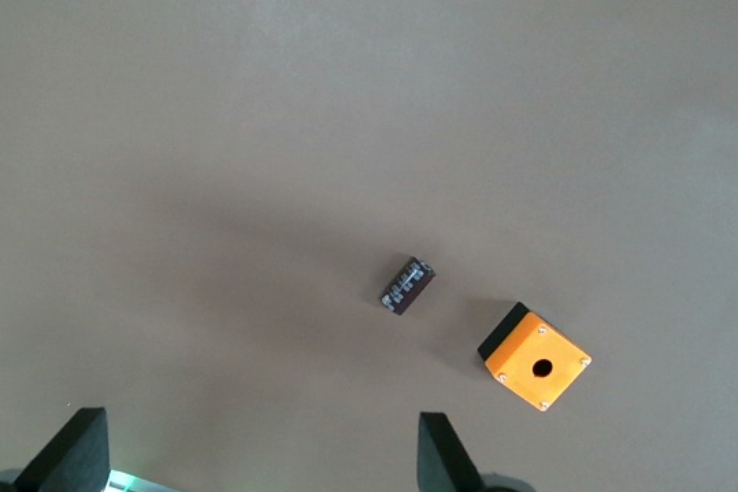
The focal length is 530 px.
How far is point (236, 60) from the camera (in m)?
0.549
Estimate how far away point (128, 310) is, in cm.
61.7
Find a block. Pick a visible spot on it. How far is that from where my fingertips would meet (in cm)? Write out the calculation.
Where the fingertips would meet: at (268, 425), depth ≈ 16.4 cm
Block: at (529, 357), depth ≈ 54.7 cm
Ahead = object depth - fingertip depth = 54.7 - 16.4 = 38.3 cm
Right of the fingertips ≈ 24.5 cm
Down from the fingertips ≈ 7.0 cm
Distance = √(ahead² + right² + down²) = √(38.3² + 24.5² + 7.0²) = 46.0 cm
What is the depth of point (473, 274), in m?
0.593
